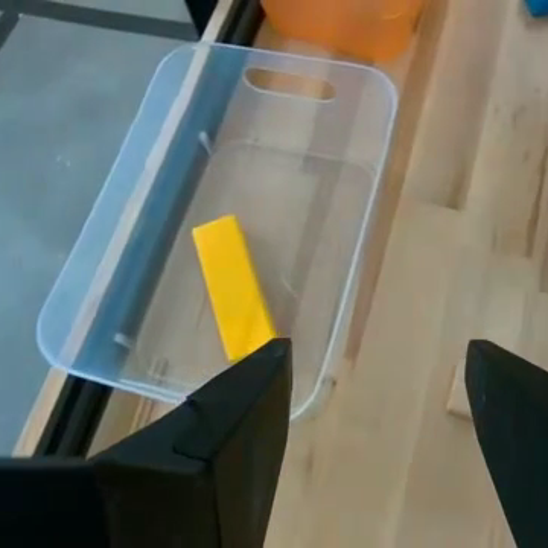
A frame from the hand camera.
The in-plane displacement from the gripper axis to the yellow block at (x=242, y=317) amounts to 2.7 in to the left and 2.5 in down.
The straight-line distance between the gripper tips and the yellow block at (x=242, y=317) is 7.5 in.
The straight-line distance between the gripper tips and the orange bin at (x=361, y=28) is 12.2 in.
